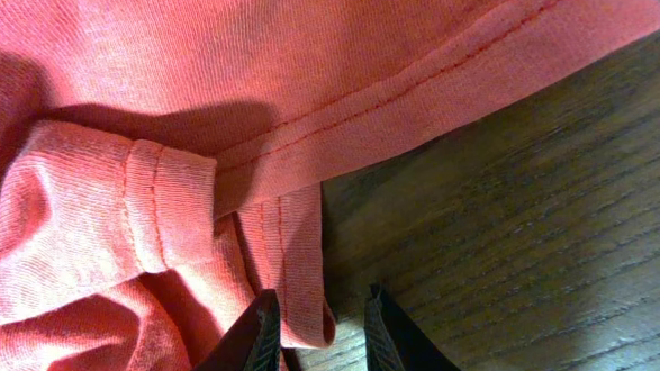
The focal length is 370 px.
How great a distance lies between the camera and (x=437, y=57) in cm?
7.8

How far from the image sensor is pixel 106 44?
0.081 meters

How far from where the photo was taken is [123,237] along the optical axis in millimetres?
78

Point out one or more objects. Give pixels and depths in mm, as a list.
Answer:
- rumpled hem (301, 263): 94 mm

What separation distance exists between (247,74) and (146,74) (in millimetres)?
23

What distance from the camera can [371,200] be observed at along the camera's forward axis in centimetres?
9.3

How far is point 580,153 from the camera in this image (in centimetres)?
7.4

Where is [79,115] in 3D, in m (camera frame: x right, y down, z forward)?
(-0.061, -0.017, 0.087)

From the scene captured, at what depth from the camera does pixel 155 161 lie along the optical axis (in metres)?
0.076

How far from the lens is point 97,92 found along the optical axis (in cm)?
8.4

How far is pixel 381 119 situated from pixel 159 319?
0.079 meters

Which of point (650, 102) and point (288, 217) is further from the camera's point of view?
point (288, 217)

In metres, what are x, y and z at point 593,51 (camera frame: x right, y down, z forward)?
(0.049, -0.025, 0.068)

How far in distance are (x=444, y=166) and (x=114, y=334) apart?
0.097 m

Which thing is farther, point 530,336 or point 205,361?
point 530,336

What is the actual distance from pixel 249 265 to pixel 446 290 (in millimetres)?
50

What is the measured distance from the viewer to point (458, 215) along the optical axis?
0.278ft
